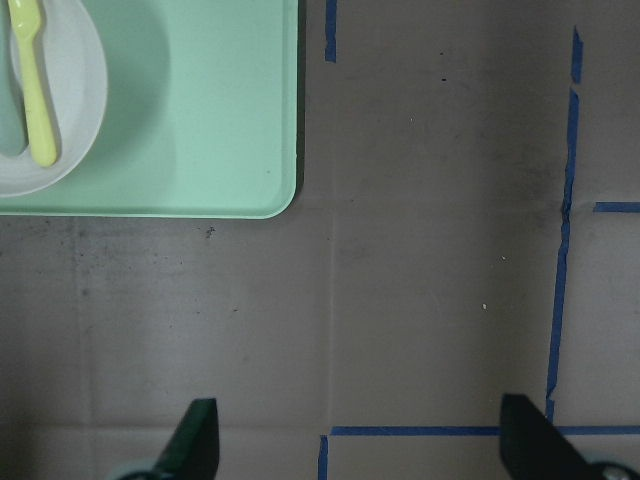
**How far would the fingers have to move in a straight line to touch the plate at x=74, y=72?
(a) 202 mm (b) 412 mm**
b

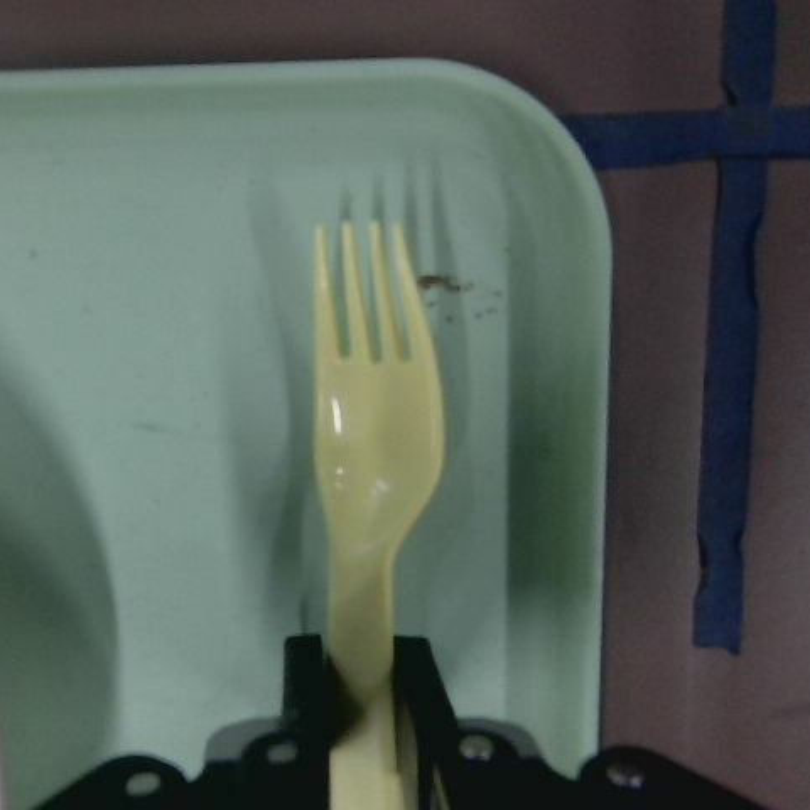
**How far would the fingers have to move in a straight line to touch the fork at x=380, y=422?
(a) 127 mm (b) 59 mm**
b

